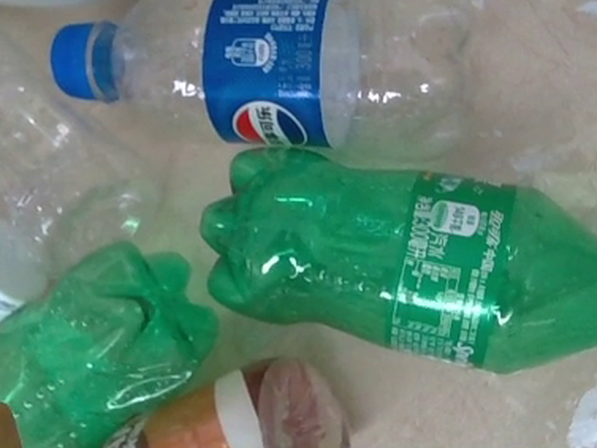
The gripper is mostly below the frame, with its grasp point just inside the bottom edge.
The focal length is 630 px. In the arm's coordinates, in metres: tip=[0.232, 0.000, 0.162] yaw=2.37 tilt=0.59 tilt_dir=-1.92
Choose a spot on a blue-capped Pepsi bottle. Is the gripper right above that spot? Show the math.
Blue-capped Pepsi bottle: at (353, 70)
Spot straight below the gripper: (418, 343)
Offset right in the picture ≈ -0.020 m
Offset up in the picture ≈ 0.085 m
Picture right, in the arm's axes = (cos(yaw), sin(yaw)) = (cos(2.37), sin(2.37)) = (-0.717, 0.697)
Picture up, in the arm's axes = (-sin(yaw), cos(yaw)) = (-0.697, -0.717)
Move = offset right × picture right + offset up × picture up = -0.020 × (-0.717, 0.697) + 0.085 × (-0.697, -0.717) = (-0.045, -0.075) m
Goal = tip + move = (0.232, 0.000) + (-0.045, -0.075) = (0.187, -0.075) m
Length of the move = √((-0.045)² + (-0.075)²) = 0.087 m
Lined up (within 0.02 m)? 0.087 ≥ 0.02, so no
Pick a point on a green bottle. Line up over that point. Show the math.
Green bottle: at (474, 273)
Spot straight below the gripper: (418, 343)
Offset right in the picture ≈ 0.017 m
Offset up in the picture ≈ 0.021 m
Picture right, in the arm's axes = (cos(yaw), sin(yaw)) = (cos(2.37), sin(2.37)) = (-0.717, 0.697)
Picture up, in the arm's axes = (-sin(yaw), cos(yaw)) = (-0.697, -0.717)
Move = offset right × picture right + offset up × picture up = 0.017 × (-0.717, 0.697) + 0.021 × (-0.697, -0.717) = (-0.027, -0.003) m
Goal = tip + move = (0.232, 0.000) + (-0.027, -0.003) = (0.205, -0.003) m
Length of the move = √((-0.027)² + (-0.003)²) = 0.027 m
Lined up before moving (within 0.02 m)? 0.027 ≥ 0.02, so no
